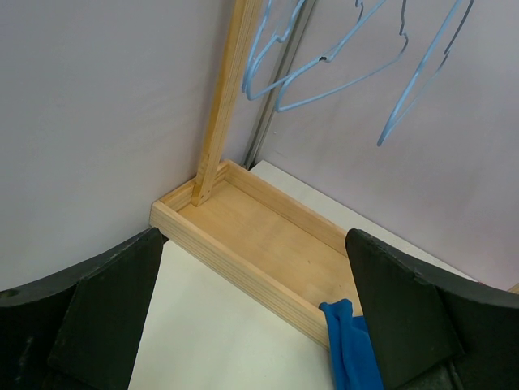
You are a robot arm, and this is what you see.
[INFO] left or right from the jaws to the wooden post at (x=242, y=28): Left.
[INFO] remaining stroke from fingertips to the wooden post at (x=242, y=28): 0.367 m.
